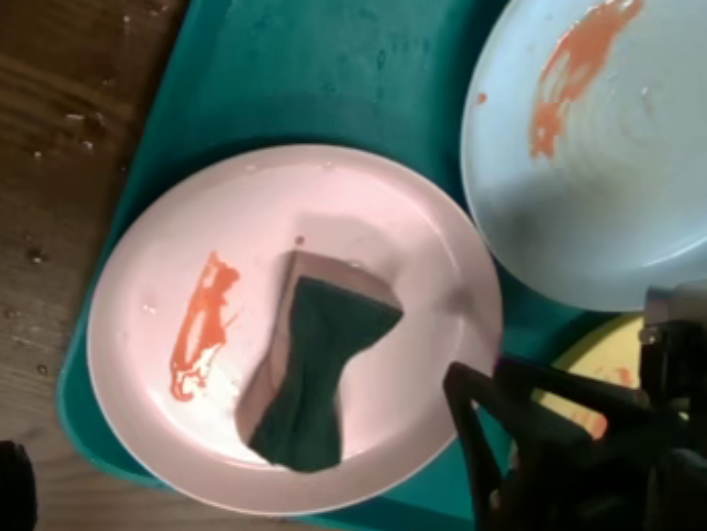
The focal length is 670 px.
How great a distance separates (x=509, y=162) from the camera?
29.7 cm

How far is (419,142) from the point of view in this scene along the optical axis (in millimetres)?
297

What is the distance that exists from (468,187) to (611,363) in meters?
0.141

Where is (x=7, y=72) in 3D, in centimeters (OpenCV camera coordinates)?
(-13.7, -7.6, 25.6)

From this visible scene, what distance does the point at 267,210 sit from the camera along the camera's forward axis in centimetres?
29.4

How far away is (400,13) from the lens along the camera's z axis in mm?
274

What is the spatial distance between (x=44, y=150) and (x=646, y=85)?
26.2cm

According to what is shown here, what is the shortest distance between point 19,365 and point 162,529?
0.386 feet

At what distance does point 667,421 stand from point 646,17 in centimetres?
17.1

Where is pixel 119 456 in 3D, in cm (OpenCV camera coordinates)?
(-11.1, 9.1, 31.7)

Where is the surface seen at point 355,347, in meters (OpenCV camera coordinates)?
(0.001, 0.036, 0.294)

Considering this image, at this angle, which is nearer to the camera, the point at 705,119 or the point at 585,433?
the point at 585,433

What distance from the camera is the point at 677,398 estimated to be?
0.207 metres

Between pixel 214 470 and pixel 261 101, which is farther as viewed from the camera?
pixel 214 470

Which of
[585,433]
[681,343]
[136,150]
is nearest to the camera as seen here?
[681,343]

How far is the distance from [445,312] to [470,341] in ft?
0.062

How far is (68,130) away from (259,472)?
0.615 feet

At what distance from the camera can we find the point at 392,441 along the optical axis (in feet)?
1.136

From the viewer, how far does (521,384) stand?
0.293 meters

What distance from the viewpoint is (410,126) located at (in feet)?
0.962

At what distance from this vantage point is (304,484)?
0.340m

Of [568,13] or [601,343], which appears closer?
[568,13]

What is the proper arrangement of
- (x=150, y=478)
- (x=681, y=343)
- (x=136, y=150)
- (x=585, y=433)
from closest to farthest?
(x=681, y=343)
(x=585, y=433)
(x=136, y=150)
(x=150, y=478)
